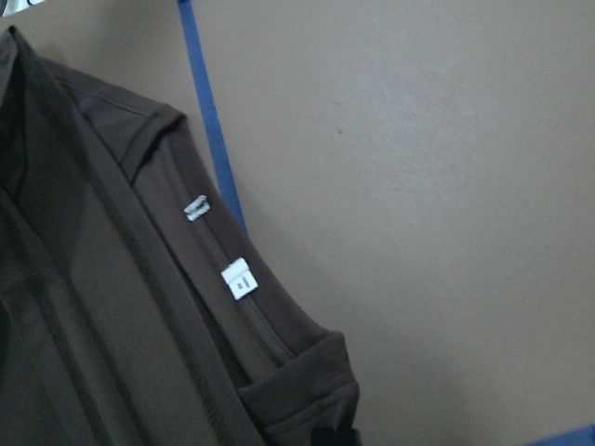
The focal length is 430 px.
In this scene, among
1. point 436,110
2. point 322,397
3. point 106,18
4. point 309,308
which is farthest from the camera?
point 106,18

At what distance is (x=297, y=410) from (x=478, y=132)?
0.176 m

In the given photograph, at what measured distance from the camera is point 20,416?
0.738 ft

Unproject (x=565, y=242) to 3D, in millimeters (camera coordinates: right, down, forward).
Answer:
(132, 10, 212)

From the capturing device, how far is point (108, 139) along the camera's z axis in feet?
0.902

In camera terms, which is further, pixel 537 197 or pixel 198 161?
pixel 198 161

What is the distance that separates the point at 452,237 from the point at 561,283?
54 mm

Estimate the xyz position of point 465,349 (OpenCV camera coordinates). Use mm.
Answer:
(78, 60, 201)

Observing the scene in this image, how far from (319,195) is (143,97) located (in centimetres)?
14.5

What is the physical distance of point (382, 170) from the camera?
24.3 cm

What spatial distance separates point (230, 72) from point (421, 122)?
132 millimetres

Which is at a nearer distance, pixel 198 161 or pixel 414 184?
pixel 414 184

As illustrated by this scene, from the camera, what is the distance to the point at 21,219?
0.263m

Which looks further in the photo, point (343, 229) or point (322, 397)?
point (343, 229)

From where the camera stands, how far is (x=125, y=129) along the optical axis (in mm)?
275

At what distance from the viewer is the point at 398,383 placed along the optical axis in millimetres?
200

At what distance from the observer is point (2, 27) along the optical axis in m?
0.350

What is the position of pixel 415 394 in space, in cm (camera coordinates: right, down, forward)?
(5.3, 7.9, 19.7)

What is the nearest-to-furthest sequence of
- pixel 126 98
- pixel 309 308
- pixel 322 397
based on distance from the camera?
1. pixel 322 397
2. pixel 309 308
3. pixel 126 98

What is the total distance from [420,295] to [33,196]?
0.792 feet

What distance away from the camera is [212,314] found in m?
0.224

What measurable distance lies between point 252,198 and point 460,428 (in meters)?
0.156

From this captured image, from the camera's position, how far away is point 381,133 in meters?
0.253
